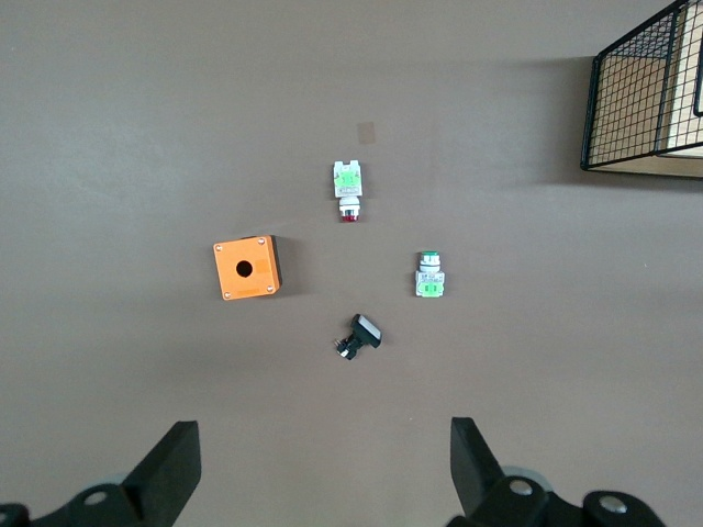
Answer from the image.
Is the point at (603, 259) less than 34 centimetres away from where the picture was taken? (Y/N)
N
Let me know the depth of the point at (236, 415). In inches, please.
26 inches
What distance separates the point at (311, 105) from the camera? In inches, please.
23 inches
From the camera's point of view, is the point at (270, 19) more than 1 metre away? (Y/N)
N
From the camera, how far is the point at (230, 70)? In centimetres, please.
59 centimetres
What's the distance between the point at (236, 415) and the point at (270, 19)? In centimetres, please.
58 centimetres
